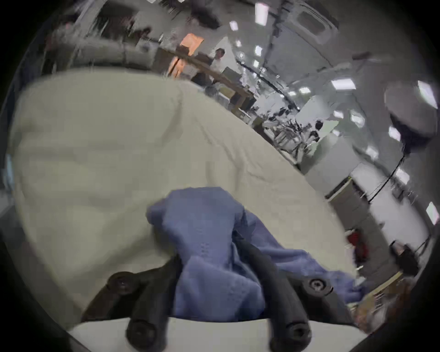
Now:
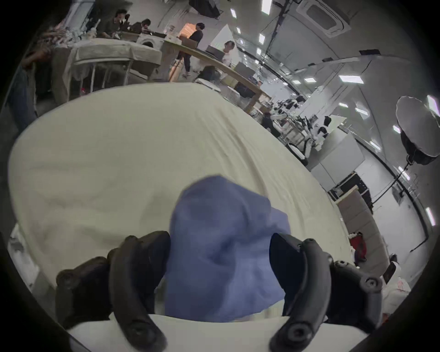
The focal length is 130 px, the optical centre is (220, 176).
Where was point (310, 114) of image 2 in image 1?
[304, 123]
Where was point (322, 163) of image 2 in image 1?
[316, 169]
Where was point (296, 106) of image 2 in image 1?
[288, 112]
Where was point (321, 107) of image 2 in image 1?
[316, 116]
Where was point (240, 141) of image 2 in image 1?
[181, 110]
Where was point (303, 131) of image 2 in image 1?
[295, 138]
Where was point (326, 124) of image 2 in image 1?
[317, 128]
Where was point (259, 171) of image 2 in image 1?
[186, 126]
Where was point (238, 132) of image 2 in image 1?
[186, 107]
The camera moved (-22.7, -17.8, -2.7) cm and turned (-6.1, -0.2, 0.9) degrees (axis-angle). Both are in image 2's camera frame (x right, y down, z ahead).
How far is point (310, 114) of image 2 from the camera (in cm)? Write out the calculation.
Same point in image 1: (304, 123)
Lens distortion: too large to triangulate
Estimated depth ≈ 441.4 cm
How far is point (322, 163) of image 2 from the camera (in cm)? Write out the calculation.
Same point in image 1: (316, 169)
Lens distortion: too large to triangulate
Estimated depth ≈ 273.8 cm
